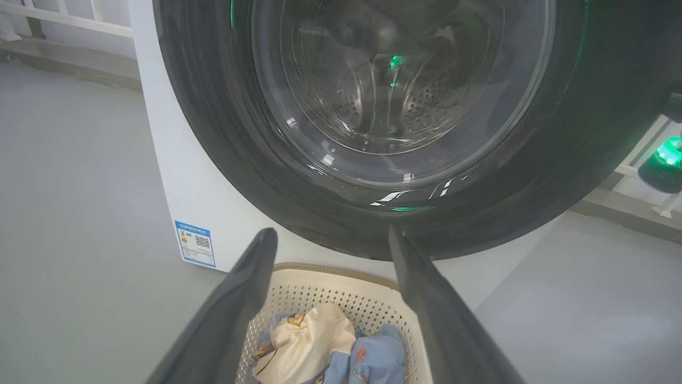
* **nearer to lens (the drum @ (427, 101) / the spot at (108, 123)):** The drum @ (427, 101)
